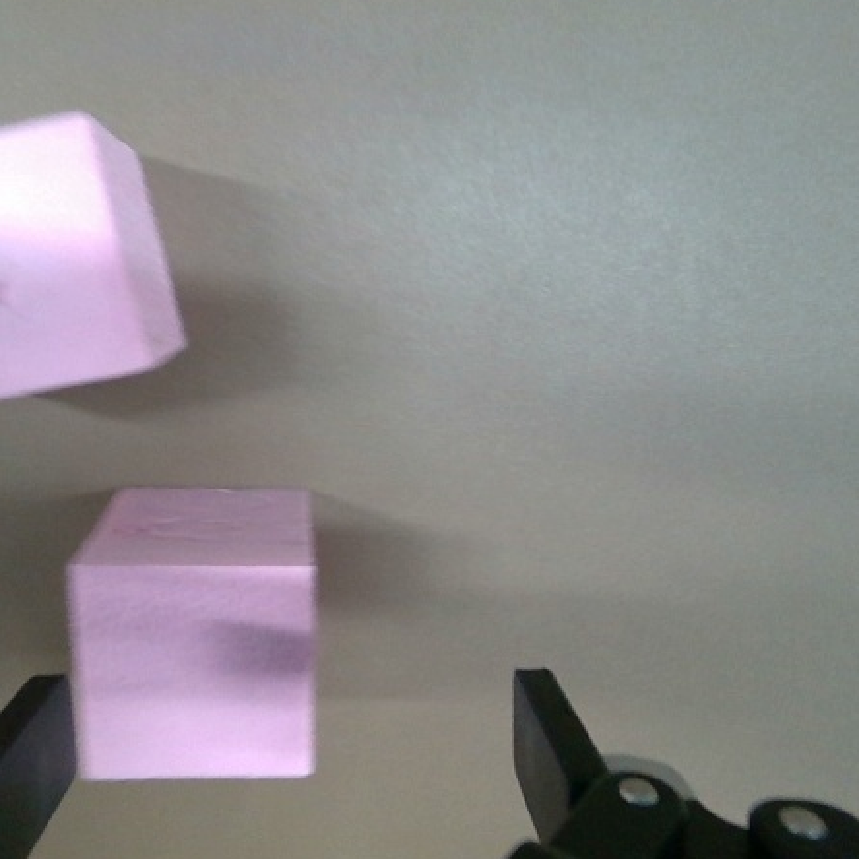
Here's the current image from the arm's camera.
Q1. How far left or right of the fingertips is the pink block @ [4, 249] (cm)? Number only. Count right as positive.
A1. -6.7

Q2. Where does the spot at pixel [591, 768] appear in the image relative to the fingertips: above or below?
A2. below

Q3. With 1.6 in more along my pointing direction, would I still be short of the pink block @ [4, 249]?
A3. no

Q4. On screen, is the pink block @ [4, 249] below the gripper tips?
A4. no

